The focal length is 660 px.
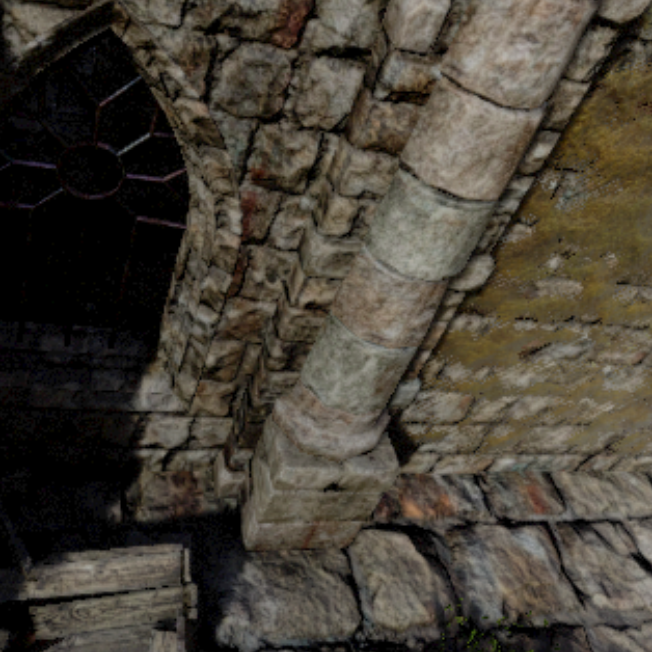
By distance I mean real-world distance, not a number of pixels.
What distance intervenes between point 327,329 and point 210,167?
148cm

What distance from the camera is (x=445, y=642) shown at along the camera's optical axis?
6.17 m

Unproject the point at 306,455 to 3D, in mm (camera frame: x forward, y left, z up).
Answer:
(5364, 186, -950)

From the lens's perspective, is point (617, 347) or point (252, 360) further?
point (617, 347)

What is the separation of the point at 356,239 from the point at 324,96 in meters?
1.00

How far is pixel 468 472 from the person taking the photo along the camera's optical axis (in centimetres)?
756

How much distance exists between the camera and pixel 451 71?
355 cm

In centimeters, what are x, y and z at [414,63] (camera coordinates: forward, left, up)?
(354, -48, 145)

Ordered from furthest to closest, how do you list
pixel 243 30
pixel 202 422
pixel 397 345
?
1. pixel 202 422
2. pixel 397 345
3. pixel 243 30

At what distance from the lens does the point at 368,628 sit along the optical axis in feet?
19.7

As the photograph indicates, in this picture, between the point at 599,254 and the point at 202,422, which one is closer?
the point at 599,254

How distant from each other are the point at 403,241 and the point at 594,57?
1.50 m

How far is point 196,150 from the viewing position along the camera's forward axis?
3.98 meters

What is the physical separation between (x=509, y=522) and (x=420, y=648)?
69.2 inches

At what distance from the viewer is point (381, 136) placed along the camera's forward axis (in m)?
3.84

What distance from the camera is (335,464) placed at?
541 centimetres

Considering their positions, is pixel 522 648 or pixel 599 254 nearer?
pixel 599 254

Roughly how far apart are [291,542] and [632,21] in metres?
4.69

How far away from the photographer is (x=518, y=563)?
6988 mm

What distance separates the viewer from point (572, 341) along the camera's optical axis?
6198 millimetres

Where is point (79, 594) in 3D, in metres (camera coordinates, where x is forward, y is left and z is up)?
(5.31, 1.91, -2.02)

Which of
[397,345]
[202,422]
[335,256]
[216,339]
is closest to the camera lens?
[335,256]

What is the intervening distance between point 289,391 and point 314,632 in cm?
193
